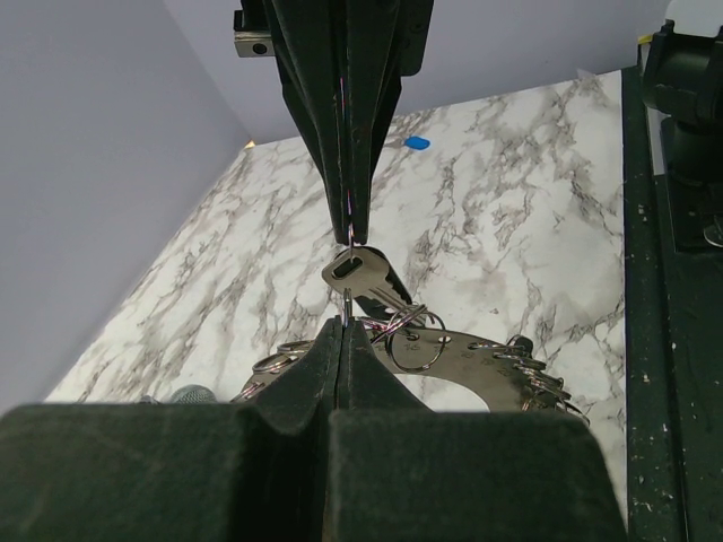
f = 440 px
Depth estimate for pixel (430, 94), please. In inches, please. 30.3 inches
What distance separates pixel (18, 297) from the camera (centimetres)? 60.0 centimetres
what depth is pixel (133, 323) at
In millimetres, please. 659 millimetres
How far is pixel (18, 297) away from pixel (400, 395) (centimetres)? 70.5 centimetres
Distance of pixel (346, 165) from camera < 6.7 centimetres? no
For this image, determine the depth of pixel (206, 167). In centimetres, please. 88.6 centimetres
